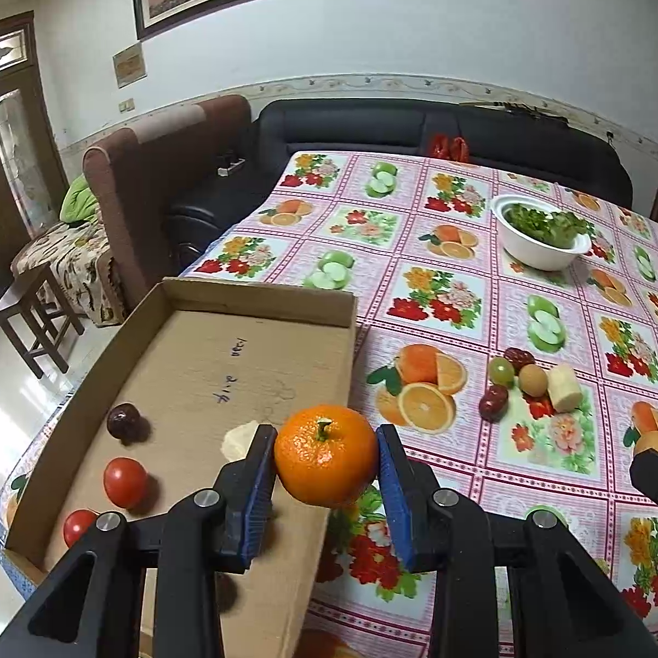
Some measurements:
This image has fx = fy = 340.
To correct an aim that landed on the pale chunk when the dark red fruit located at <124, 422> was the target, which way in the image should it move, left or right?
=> Left
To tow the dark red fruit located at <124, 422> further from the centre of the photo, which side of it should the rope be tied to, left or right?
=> Left
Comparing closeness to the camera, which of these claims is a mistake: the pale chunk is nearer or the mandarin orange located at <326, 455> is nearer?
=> The pale chunk is nearer
